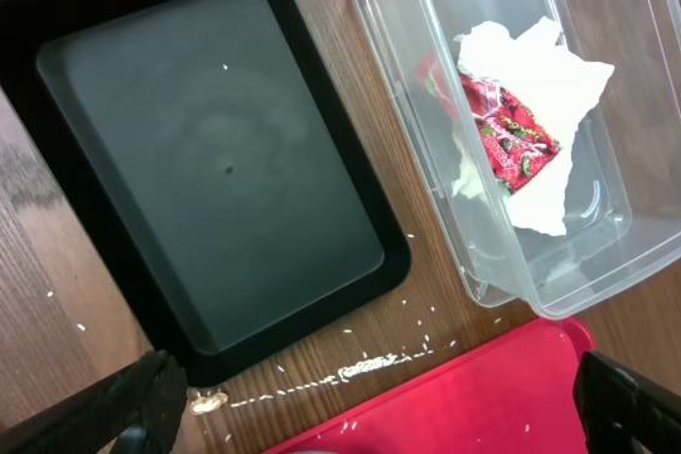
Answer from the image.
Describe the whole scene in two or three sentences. A wooden surface holds a black tray, a bright pinkish-red tray and clear plastic containers with a crumpled white napkin and a red wrapper inside. Small white grains that look like rice are scattered about, with many of them gathered in a line between the black and red trays. Dark gripper fingers show at the lower left and lower right edges.
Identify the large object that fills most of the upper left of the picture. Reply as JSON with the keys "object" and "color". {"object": "tray", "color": "black"}
The black tray at (216, 189) or the napkin at (550, 76) — which is the hand nearer to? Reply in plain English. The black tray sits closer.
